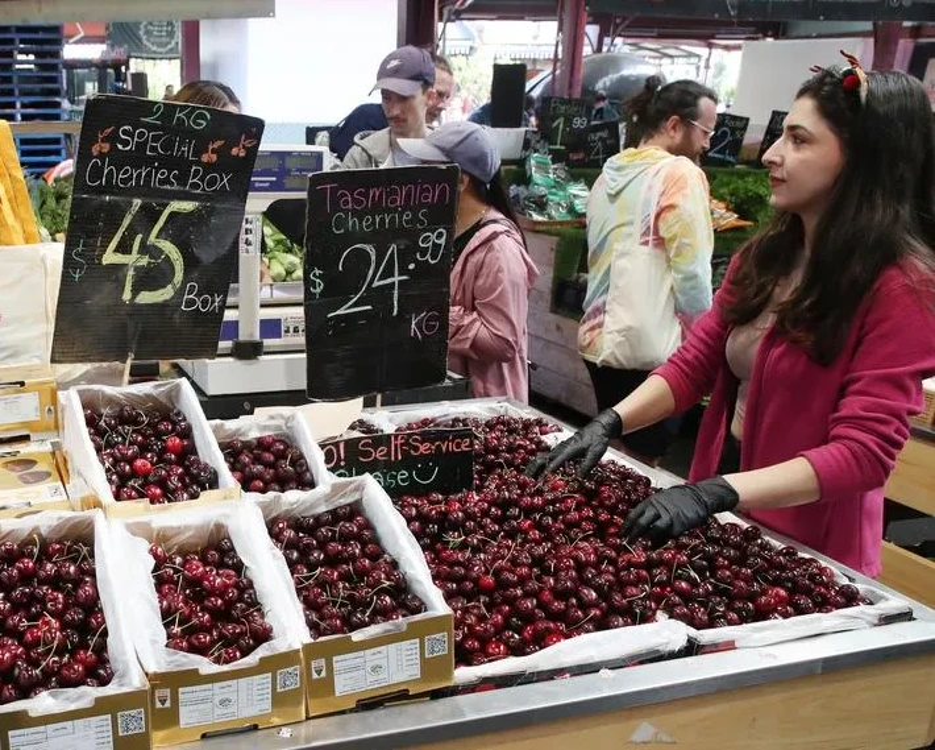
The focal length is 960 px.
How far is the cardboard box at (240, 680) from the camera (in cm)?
145.0
